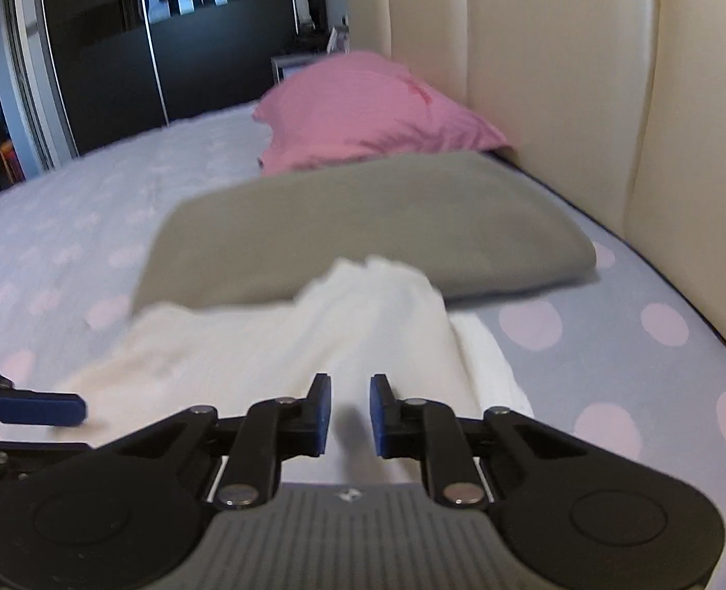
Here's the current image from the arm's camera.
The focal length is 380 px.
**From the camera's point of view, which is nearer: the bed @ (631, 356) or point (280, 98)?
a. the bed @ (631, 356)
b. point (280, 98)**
a. the bed @ (631, 356)

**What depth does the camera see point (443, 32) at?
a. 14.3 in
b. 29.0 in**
b. 29.0 in

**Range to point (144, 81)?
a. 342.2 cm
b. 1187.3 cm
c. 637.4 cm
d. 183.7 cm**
d. 183.7 cm

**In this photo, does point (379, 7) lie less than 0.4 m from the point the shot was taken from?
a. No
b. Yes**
a. No

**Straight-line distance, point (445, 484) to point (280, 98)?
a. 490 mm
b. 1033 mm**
b. 1033 mm

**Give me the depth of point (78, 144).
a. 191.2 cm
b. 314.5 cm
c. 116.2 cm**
a. 191.2 cm

